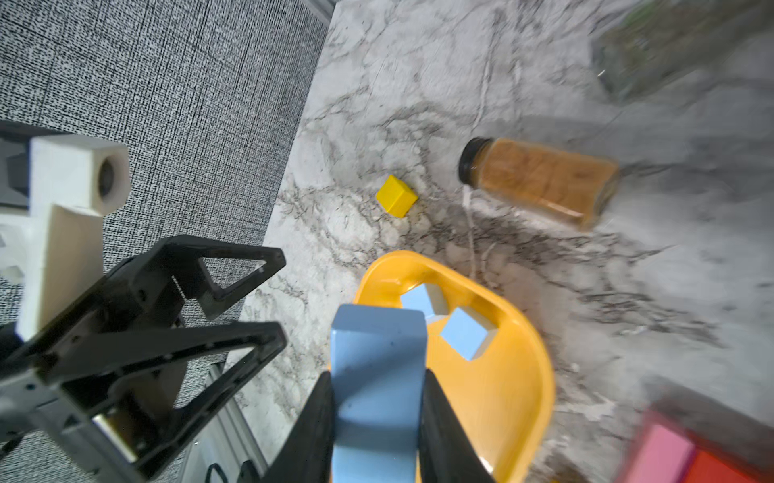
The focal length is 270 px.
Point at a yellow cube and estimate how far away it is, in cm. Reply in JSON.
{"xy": [396, 197], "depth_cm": 30.1}
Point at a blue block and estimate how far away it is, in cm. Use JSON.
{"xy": [377, 336], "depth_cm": 8.4}
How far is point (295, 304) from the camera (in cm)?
43.4
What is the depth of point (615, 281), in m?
0.20
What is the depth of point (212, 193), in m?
0.53
